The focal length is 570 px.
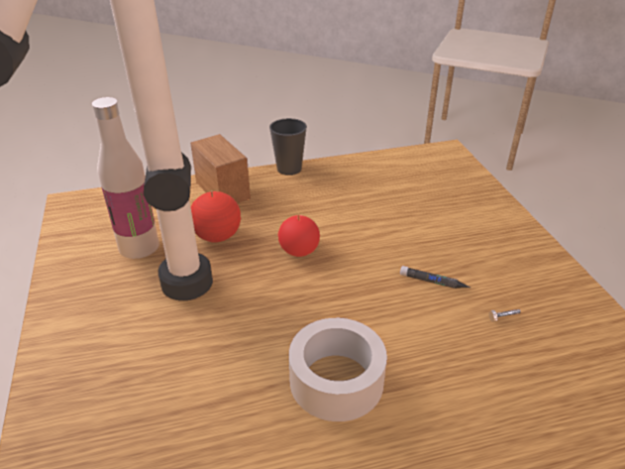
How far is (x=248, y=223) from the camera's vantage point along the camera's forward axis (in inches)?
35.36

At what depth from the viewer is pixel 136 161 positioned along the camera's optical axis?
75.9 centimetres

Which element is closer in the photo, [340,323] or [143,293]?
[340,323]

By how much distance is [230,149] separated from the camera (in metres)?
0.924

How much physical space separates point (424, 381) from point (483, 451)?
0.101 meters

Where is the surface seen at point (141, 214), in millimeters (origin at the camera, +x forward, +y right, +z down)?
(793, -240, -28)

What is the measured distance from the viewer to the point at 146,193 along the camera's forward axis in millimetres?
654

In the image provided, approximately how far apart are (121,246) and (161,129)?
266 mm

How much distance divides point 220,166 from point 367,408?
448 millimetres

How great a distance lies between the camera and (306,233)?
2.619ft

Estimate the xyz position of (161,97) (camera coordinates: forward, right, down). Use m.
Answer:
(0.601, -0.160, -0.145)

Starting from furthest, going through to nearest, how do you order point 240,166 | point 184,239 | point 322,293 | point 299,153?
point 299,153 → point 240,166 → point 322,293 → point 184,239

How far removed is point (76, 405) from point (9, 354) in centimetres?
125.0

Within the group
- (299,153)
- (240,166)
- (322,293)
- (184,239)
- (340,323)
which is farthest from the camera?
(299,153)

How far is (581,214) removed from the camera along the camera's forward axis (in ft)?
7.394

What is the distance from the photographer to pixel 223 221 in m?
0.817

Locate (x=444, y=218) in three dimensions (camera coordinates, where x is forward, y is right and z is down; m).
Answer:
(0.908, 0.211, -0.025)

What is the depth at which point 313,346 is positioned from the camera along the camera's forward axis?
2.162ft

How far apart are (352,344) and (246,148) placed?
83.51 inches

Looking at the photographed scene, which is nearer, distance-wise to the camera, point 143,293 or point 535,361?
point 535,361

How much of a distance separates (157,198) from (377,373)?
319 millimetres

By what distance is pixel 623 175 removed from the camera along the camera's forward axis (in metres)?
2.484

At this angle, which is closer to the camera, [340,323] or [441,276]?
[340,323]
